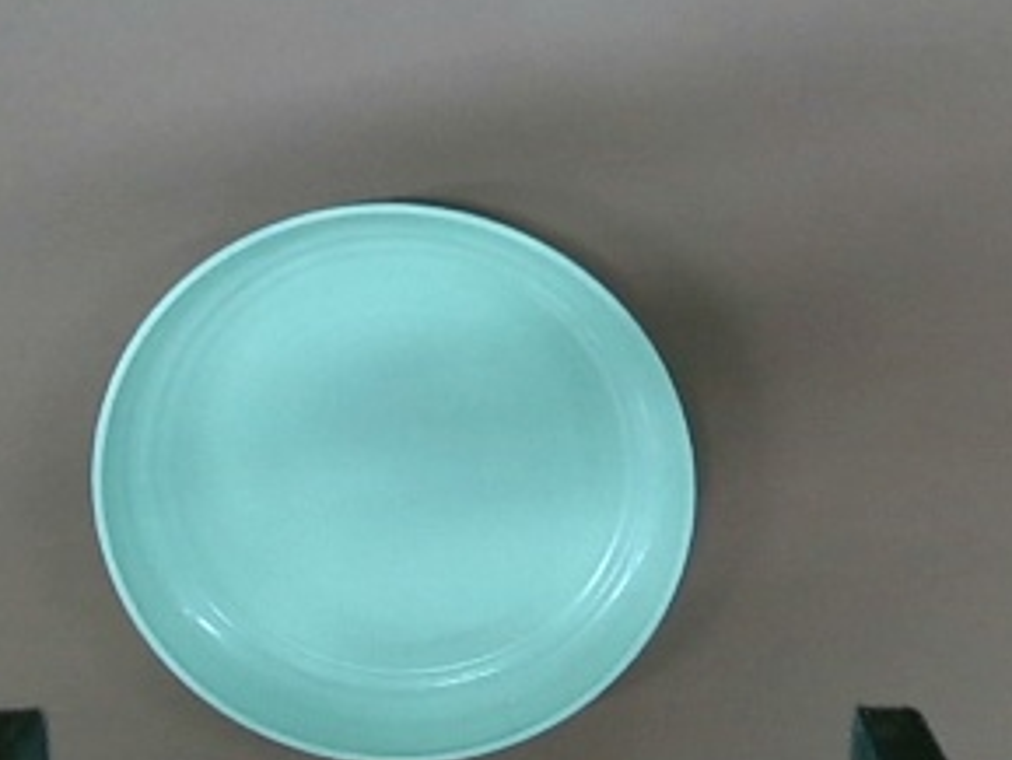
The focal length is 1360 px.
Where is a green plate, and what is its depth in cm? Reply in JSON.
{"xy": [393, 446], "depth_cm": 46.9}
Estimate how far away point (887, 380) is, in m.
0.47
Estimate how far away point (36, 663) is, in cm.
49.0
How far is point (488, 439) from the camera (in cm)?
46.8
